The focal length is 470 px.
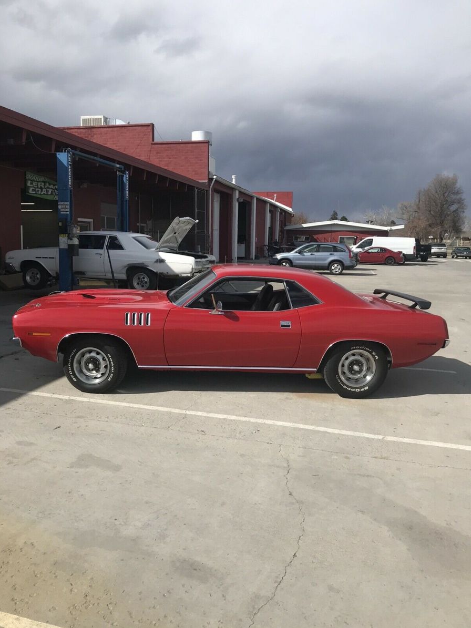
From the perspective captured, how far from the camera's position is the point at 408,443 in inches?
160

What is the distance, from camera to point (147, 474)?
11.0 ft

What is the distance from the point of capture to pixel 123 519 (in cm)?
284

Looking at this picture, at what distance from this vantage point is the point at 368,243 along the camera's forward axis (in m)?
35.8

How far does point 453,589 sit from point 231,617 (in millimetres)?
1138

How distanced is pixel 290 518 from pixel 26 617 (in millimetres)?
1511

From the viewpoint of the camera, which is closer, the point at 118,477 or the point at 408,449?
the point at 118,477

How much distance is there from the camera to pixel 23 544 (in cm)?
259

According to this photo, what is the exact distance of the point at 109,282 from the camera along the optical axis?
12.3 metres

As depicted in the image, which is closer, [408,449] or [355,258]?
[408,449]

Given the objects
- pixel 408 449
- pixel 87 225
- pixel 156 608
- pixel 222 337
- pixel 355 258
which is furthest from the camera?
pixel 355 258

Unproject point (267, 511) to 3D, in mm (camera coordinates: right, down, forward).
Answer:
(204, 1248, 2975)

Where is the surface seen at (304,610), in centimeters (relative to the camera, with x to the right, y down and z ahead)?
(32, 139, 221)

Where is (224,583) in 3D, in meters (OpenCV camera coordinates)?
(-0.06, 1.35, 2.36)

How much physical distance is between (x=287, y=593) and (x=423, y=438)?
2339mm

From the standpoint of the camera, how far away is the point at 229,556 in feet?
8.35

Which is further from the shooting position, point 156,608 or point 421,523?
point 421,523

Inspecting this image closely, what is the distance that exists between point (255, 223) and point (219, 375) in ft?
97.5

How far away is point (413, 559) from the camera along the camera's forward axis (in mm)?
2585

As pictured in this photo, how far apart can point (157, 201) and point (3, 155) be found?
10.9 m

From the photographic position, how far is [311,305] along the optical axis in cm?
492

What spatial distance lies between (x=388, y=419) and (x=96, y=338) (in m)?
2.99

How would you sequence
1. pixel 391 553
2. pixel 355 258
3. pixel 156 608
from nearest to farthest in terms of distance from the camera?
pixel 156 608 < pixel 391 553 < pixel 355 258
